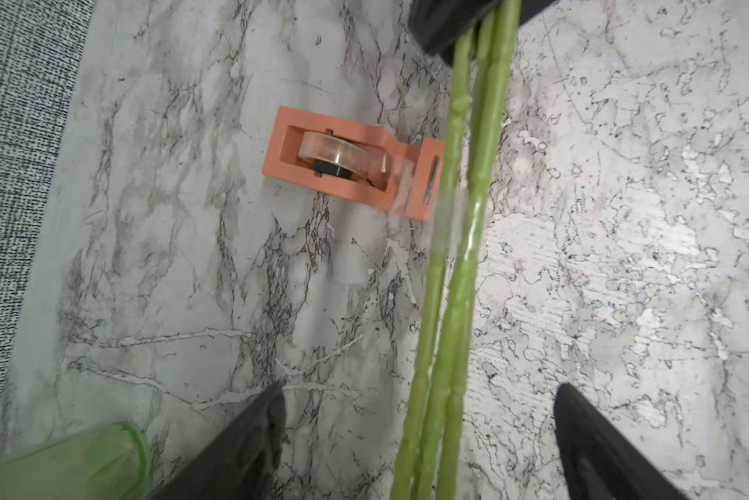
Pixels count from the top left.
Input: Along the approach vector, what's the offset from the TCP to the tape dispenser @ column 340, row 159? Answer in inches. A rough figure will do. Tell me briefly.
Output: The tape dispenser @ column 340, row 159: 5 in.
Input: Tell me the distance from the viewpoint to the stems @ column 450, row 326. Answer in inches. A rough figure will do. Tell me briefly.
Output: Estimated at 3 in.
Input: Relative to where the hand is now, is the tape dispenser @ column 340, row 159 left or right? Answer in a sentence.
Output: I'm going with left.
